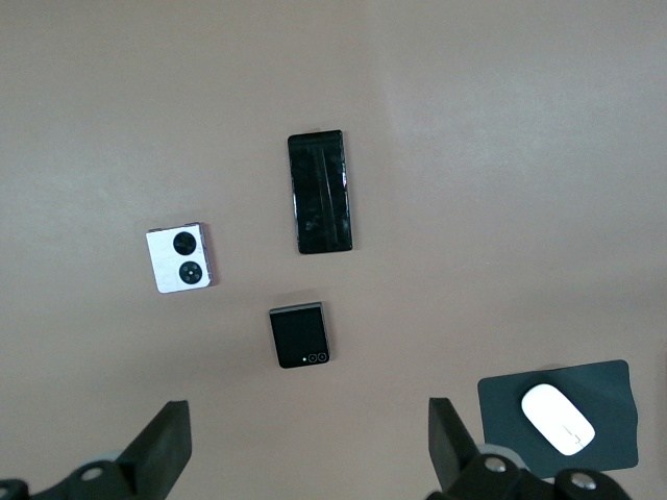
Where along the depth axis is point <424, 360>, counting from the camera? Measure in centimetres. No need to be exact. The depth is 56 cm.
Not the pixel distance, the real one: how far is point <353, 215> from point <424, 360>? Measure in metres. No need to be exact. Just about 0.22 m.
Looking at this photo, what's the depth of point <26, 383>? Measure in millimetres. 584 mm, roughly.
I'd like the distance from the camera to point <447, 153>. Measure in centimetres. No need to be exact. I'd say 52 cm.
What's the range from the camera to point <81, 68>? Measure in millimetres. Point <81, 68> sits about 523 mm away.
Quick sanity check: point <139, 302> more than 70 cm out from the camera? no
